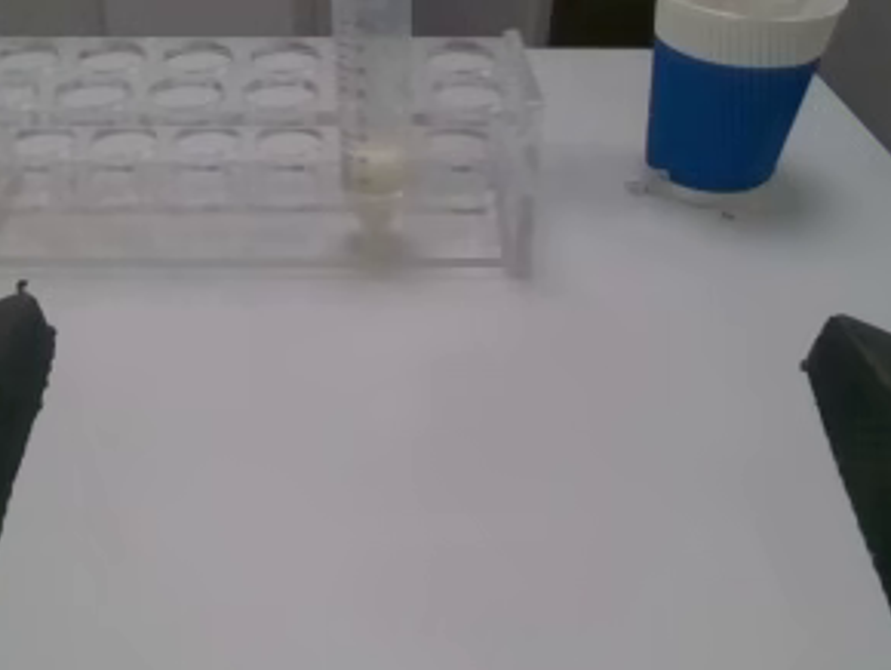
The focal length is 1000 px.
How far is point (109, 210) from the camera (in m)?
0.425
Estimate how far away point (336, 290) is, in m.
0.404
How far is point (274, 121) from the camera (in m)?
0.391
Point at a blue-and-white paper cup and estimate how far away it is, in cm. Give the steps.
Location: (745, 16)
Edges: (653, 72), (810, 81)
Apparent size = sqrt((810 - 653)**2 + (81 - 72)**2) = 157 px
Real size ~ 6.4 cm
Distance = focal length * real size / apparent size = 1000 * 6.4 / 157 = 40.8 cm
